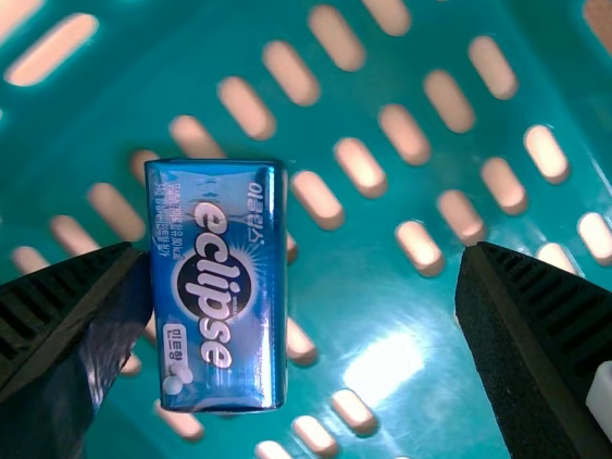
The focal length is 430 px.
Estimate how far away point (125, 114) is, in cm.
13.6
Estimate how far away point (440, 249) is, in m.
0.151
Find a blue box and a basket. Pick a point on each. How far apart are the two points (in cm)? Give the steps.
Blue box: pixel (216, 212), depth ≈ 11.0 cm
Basket: pixel (444, 107), depth ≈ 14.1 cm
Gap in the image plane ≈ 7.6 cm
Depth gap = 14.1 - 11.0 = 3.1 cm
Total distance = sqrt(gap in the image plane^2 + depth gap^2) = sqrt(7.6^2 + 3.1^2) = 8.2 cm
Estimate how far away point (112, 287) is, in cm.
9.5
